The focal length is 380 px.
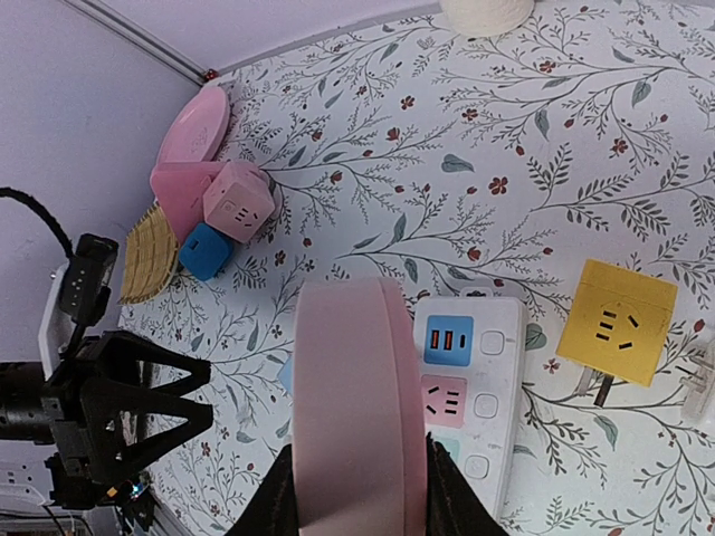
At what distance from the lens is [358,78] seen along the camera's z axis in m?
0.417

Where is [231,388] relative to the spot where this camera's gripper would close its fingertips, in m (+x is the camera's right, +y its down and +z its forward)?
(-0.144, 0.084, 0.304)

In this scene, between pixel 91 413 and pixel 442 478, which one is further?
pixel 91 413

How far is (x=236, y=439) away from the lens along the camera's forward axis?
375mm

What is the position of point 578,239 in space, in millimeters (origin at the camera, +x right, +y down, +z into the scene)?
(159, -19, 247)

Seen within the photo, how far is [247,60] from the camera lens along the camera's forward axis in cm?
62.1

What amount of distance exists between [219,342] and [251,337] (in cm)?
5.9

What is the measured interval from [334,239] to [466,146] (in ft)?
0.500

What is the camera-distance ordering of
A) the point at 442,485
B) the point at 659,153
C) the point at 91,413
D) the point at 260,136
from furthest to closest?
the point at 260,136 > the point at 659,153 > the point at 91,413 > the point at 442,485

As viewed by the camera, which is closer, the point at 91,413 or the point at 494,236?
the point at 91,413

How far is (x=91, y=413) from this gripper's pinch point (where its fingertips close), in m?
0.164

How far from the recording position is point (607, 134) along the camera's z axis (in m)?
0.248

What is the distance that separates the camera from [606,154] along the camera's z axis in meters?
0.246

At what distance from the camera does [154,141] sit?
67.4cm

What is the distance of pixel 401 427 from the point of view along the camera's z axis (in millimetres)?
75

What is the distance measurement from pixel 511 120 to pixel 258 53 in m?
0.520

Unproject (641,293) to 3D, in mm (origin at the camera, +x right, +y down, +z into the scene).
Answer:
(152, 15, 167)

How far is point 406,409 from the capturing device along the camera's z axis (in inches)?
3.02

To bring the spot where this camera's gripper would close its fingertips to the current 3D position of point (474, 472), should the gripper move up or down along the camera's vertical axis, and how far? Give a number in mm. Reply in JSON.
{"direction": "down", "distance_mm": 82}

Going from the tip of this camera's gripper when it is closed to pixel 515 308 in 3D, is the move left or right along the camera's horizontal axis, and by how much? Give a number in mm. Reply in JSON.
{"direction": "right", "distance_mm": 100}

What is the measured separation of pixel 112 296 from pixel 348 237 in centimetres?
55.4

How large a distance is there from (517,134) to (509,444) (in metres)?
0.243

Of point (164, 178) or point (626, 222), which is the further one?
point (164, 178)

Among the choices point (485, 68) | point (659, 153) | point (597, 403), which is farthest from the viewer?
point (485, 68)

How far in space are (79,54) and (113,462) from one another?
714 mm

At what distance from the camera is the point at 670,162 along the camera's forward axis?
0.214 metres

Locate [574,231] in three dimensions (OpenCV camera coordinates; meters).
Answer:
(0.158, -0.025, 0.249)
